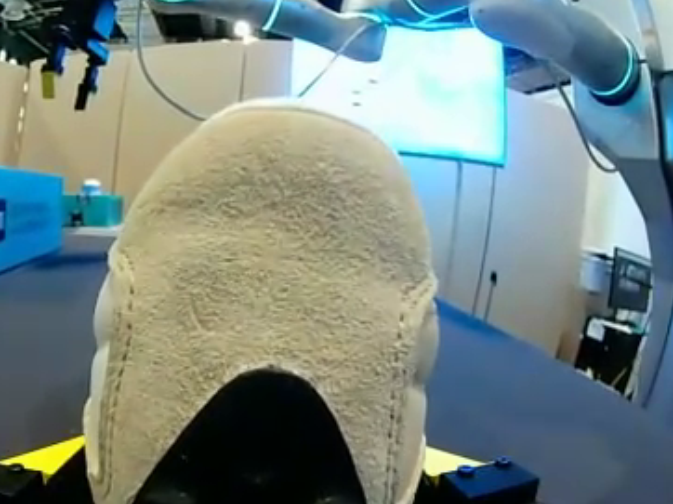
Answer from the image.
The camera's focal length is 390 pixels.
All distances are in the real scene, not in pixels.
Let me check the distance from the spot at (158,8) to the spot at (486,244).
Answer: about 2.26 m
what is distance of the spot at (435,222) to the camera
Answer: about 2.25 m
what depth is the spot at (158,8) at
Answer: about 0.58 m
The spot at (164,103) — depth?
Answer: about 2.13 m
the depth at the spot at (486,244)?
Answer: about 2.41 m
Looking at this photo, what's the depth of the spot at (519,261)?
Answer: about 2.44 m
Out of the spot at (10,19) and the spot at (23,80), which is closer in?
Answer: the spot at (23,80)
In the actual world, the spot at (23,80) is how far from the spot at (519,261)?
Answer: about 3.71 m
